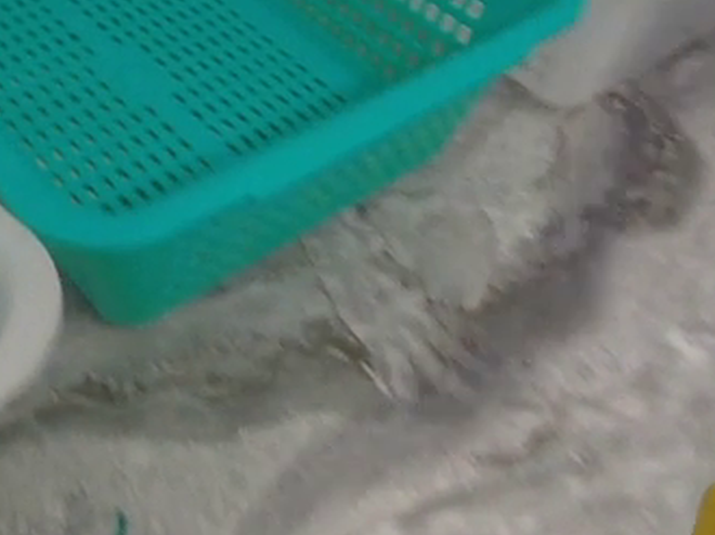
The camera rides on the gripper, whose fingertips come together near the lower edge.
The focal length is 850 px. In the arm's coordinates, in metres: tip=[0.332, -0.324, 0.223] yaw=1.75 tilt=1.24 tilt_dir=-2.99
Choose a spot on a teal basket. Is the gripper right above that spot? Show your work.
Teal basket: pixel (185, 18)
Where the gripper would land: below the image
Gap right in the image: about -0.035 m
Gap up in the image: about 0.390 m
Image right, in the arm's axes = (cos(yaw), sin(yaw)) = (cos(1.75), sin(1.75)) = (-0.178, 0.984)
Image up, in the arm's axes = (-sin(yaw), cos(yaw)) = (-0.984, -0.178)
Move = gap right * image right + gap up * image up = -0.035 * (-0.178, 0.984) + 0.390 * (-0.984, -0.178) = (-0.378, -0.104) m
Target = tip + move = (0.332, -0.324) + (-0.378, -0.104) = (-0.046, -0.428) m
Distance to move = sqrt((-0.378)^2 + (-0.104)^2) = 0.392 m
Lined up (within 0.02 m)? 0.392 >= 0.02, so no
